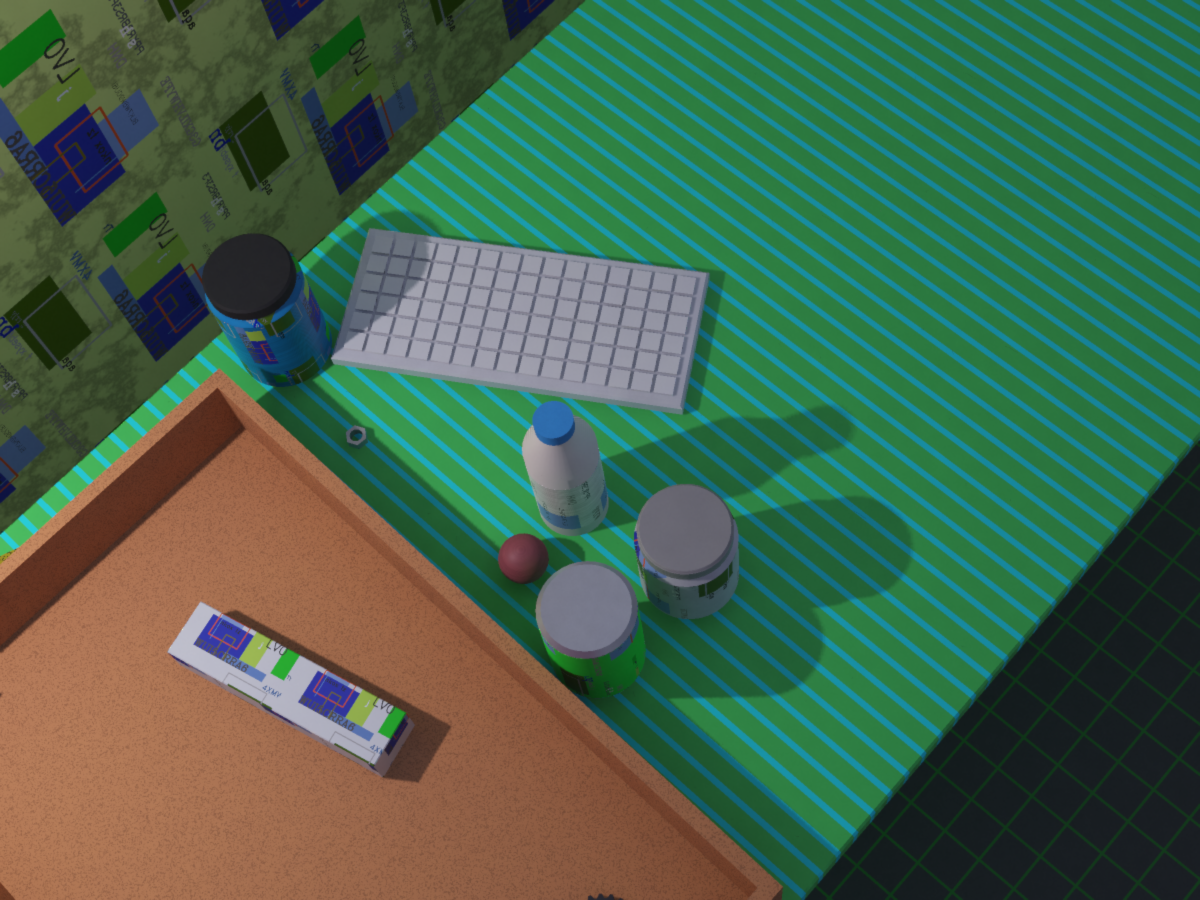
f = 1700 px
[INFO] measured depth of the jar near column 266, row 309: 1.33 m.
[INFO] direct distance the nut near column 359, row 442–the keyboard near column 523, row 320: 0.17 m.
[INFO] foreground pick, the keyboard near column 523, row 320 vs the surface at column 112, row 418: The keyboard near column 523, row 320.
